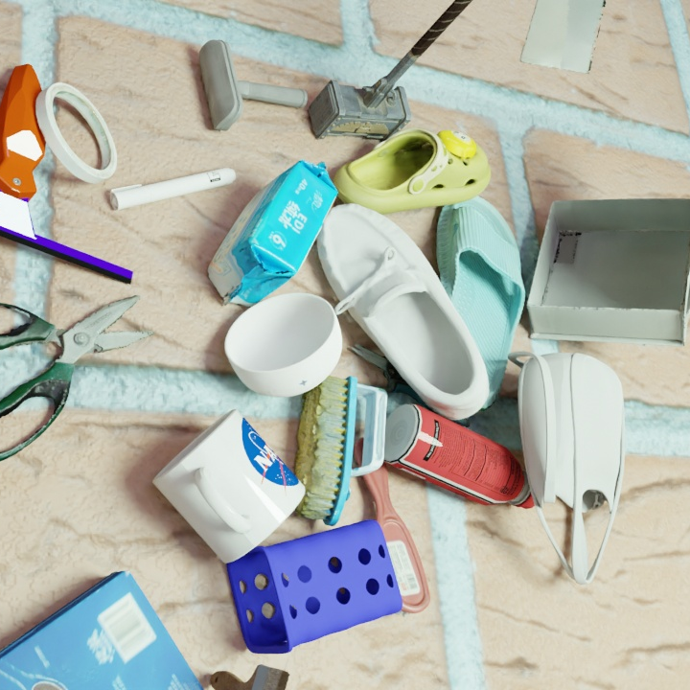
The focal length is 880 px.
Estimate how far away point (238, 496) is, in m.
0.670
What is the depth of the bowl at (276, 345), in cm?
79.9
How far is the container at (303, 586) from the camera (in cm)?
73.9
